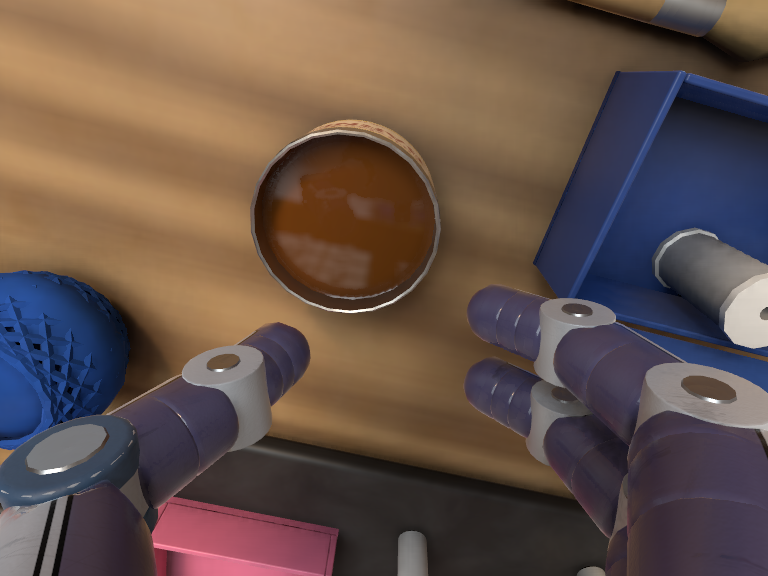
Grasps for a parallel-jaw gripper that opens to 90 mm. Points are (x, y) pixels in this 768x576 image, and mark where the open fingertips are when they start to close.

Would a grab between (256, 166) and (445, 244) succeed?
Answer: Yes

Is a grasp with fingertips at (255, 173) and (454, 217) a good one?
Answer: Yes

